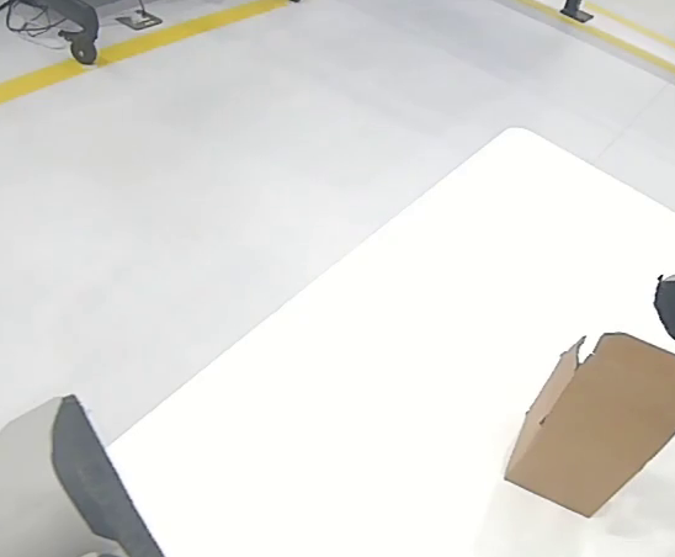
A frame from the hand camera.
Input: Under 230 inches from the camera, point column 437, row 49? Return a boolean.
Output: True
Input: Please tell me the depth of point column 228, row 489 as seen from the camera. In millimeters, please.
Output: 420 millimeters
